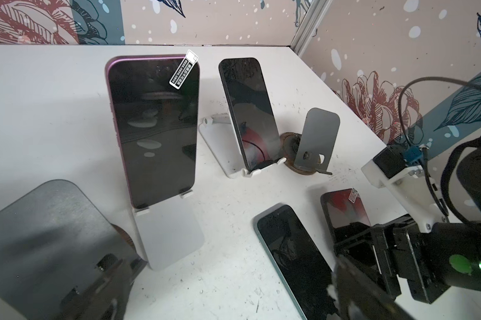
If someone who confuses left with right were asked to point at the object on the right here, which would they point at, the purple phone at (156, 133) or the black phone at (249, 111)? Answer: the purple phone
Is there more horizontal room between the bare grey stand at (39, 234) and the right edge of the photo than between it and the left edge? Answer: yes
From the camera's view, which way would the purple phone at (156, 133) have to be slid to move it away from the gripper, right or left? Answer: left
